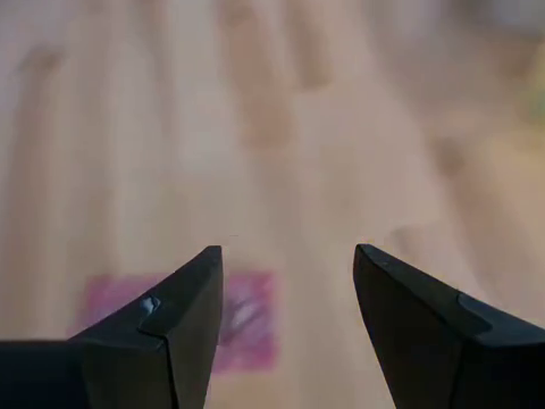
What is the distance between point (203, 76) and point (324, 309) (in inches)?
8.11

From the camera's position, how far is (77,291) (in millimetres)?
219

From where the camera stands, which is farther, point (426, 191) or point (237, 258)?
point (426, 191)

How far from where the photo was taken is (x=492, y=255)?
238 mm

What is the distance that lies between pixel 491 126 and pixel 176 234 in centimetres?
24.7

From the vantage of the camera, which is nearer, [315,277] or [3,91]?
[315,277]

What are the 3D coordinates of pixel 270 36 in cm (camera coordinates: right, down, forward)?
(-0.2, -14.8, 32.7)

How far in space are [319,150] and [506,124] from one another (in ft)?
0.487

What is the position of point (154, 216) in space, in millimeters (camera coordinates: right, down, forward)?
(-78, 8, 244)

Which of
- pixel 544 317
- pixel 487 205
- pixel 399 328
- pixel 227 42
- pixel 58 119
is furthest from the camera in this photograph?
pixel 227 42

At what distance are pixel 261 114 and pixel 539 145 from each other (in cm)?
20.7

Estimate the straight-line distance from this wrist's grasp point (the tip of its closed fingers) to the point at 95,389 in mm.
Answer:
78

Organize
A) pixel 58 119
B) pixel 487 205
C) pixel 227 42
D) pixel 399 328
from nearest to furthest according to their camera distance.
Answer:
pixel 399 328, pixel 487 205, pixel 58 119, pixel 227 42

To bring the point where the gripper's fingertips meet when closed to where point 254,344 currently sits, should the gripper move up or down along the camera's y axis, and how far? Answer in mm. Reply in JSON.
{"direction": "down", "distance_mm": 61}

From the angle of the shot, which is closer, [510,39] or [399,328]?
[399,328]

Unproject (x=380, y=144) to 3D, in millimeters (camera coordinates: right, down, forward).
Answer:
(80, -44, 275)

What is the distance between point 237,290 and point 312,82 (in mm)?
179

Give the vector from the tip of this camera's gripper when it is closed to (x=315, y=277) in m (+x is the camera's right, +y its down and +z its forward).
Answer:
(0.018, 0.027, 0.119)

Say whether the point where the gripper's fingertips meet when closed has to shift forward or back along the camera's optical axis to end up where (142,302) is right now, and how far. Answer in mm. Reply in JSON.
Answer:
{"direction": "back", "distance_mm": 42}

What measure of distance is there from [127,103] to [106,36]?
86 millimetres

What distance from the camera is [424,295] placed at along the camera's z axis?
7.5 centimetres

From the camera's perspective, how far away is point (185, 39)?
1.063 ft

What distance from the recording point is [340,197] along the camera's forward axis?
255 millimetres

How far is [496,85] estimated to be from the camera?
1.004ft

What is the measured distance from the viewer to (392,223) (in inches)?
9.70

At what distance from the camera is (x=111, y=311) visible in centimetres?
21.4

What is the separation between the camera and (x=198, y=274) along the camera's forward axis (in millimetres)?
81
